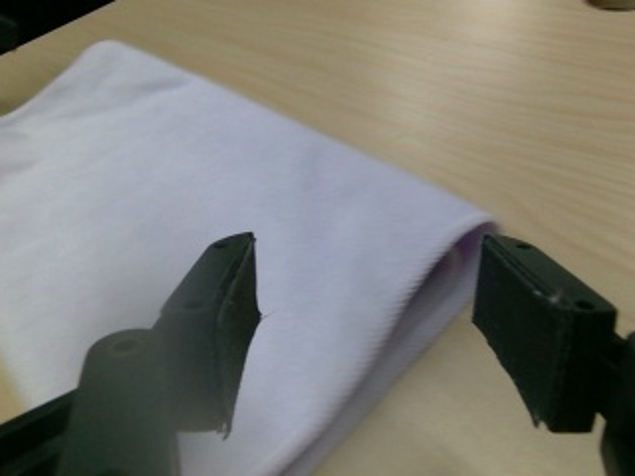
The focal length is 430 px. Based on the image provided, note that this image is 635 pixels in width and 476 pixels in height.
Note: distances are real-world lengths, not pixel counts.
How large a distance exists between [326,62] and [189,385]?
1.093 feet

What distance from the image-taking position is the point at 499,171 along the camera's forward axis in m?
0.237

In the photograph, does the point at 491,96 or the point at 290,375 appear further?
the point at 491,96

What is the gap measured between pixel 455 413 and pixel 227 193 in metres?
0.181

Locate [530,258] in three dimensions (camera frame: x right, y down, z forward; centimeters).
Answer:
(4.2, 0.4, 8.3)

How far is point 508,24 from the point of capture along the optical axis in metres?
0.339

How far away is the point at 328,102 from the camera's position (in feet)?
1.039

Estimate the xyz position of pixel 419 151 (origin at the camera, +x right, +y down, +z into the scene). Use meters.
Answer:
(0.062, -0.052, 0.260)

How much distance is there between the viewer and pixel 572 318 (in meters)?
0.066

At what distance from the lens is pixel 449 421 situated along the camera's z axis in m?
0.158

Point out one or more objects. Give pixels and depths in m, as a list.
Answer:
- cloth (165, 229): 0.261 m

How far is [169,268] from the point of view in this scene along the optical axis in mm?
239

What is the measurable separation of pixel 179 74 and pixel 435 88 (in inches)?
8.74

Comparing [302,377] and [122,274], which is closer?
[302,377]

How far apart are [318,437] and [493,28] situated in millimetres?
333

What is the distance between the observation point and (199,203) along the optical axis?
26.9 centimetres

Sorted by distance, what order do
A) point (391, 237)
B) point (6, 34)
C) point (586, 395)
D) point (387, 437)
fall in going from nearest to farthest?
point (586, 395) < point (387, 437) < point (391, 237) < point (6, 34)

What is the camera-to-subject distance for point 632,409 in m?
0.060
